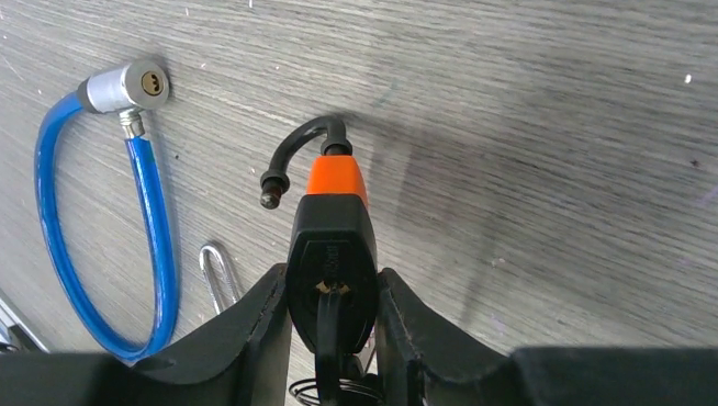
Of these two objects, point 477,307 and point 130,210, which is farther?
point 130,210

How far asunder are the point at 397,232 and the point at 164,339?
0.21 meters

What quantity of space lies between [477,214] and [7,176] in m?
0.45

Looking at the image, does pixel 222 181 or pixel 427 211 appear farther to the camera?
pixel 222 181

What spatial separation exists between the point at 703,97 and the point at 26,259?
1.777 ft

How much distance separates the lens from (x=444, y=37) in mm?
150

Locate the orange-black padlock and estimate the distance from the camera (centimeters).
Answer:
[332,225], 11.7 centimeters

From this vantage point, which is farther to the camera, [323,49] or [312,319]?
[323,49]

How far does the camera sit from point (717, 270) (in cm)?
12.3

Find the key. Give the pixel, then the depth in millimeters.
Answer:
(329,328), 114 millimeters

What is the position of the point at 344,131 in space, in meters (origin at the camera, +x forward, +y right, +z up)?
(0.166, -0.005, 0.025)

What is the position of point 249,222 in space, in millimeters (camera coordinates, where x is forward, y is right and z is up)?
(229, -53, -9)

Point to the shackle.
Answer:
(293,151)

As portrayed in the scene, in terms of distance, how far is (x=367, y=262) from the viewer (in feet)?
0.39

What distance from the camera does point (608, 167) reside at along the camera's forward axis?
13.2 cm

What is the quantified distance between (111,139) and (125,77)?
8.4 centimetres

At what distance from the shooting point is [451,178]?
160mm

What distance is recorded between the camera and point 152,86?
0.756ft

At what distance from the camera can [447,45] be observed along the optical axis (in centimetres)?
15.0

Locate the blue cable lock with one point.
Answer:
(101, 235)

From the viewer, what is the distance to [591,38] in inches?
4.99
